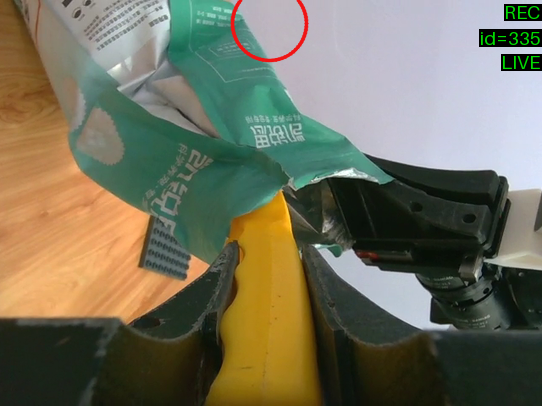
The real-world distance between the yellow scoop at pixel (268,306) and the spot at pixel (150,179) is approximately 15.1 cm.
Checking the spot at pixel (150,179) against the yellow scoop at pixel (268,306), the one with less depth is the yellow scoop at pixel (268,306).
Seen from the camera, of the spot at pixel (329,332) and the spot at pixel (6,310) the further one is the spot at pixel (6,310).
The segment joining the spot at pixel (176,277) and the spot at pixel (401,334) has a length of 58.9 cm.
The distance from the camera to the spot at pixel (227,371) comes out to 7.3 cm.
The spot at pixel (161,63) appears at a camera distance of 25.7 cm.
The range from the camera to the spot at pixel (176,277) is 61.6 cm.
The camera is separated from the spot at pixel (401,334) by 6.5 cm.
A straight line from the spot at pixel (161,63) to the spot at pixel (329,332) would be 23.9 cm long.
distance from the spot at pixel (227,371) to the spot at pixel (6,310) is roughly 35.5 cm
